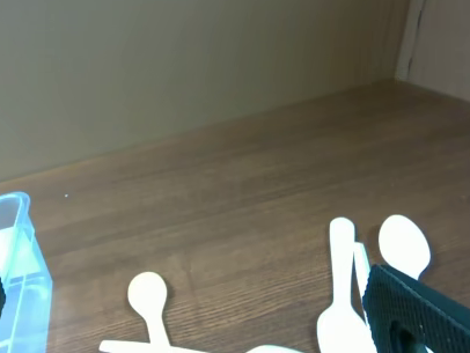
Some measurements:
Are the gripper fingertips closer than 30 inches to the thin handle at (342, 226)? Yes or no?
Yes

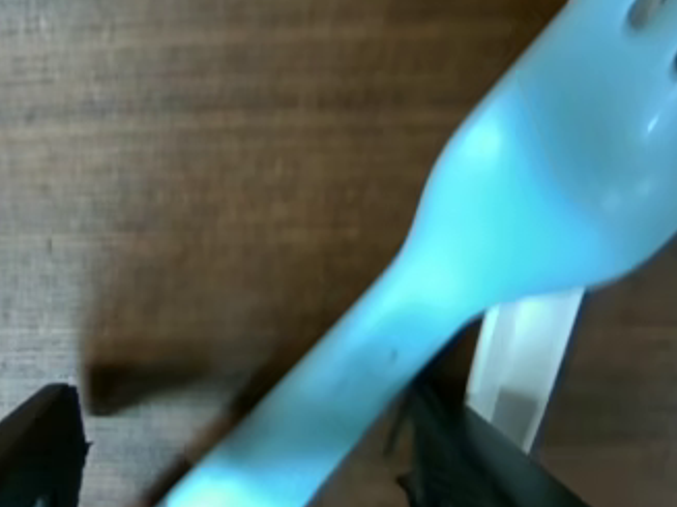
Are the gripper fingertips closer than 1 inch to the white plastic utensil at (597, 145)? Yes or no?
No

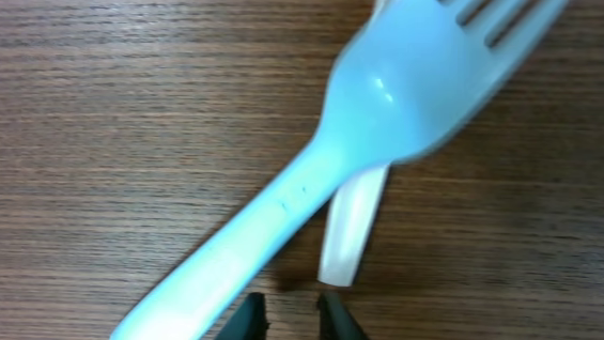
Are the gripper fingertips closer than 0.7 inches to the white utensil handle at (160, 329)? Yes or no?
No

